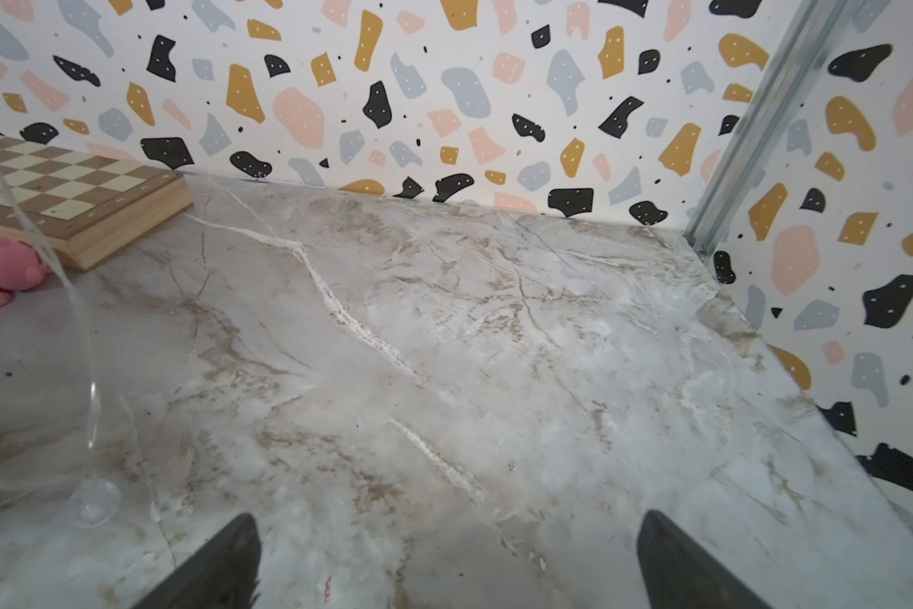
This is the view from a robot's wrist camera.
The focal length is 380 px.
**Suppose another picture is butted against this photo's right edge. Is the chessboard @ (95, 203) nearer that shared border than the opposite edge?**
No

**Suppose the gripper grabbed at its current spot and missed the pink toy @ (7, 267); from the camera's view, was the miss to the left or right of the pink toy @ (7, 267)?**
Right

